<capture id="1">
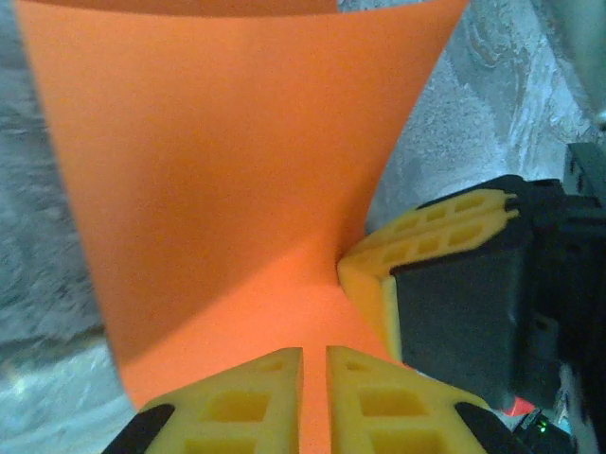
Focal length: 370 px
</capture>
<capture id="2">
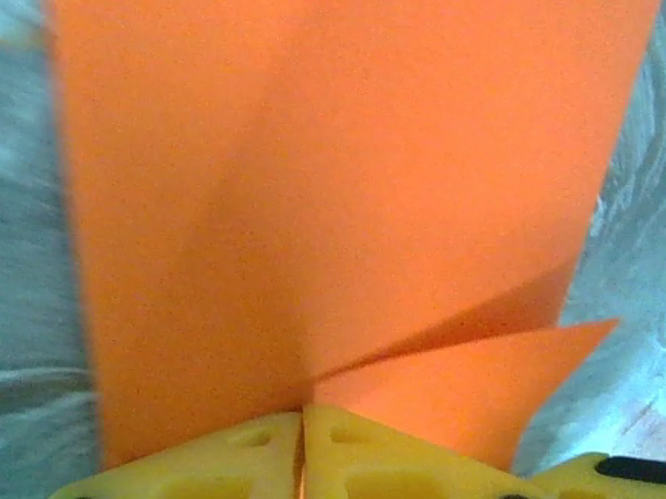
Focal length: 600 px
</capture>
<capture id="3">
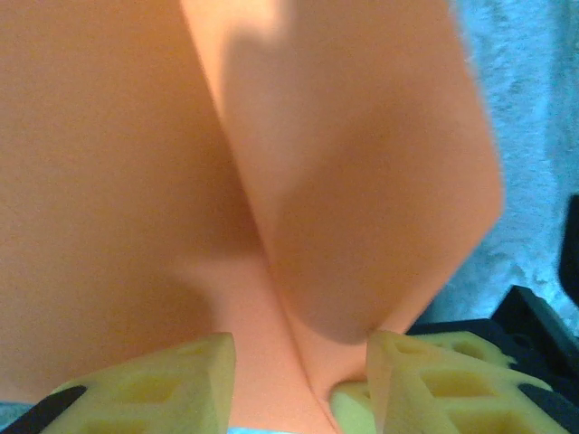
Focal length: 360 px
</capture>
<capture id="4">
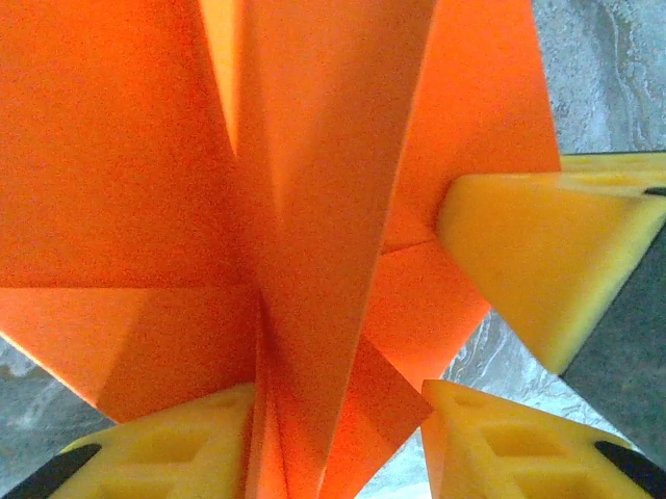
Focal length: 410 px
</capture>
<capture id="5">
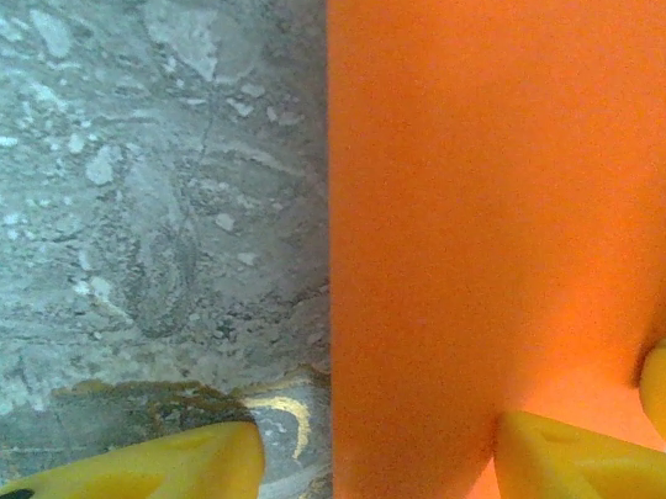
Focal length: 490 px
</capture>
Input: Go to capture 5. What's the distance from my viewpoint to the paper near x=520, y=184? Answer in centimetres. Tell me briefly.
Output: Depth: 8.3 centimetres.
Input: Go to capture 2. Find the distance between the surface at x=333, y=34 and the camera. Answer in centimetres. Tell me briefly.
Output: Approximately 6.7 centimetres.
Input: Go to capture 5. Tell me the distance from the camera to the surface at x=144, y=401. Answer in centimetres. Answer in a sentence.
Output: Its depth is about 8.3 centimetres.
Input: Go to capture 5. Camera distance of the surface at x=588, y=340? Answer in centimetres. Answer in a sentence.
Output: It's roughly 9.8 centimetres from the lens.
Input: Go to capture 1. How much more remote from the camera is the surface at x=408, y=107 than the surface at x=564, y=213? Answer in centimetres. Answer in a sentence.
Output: It's 5.5 centimetres deeper.
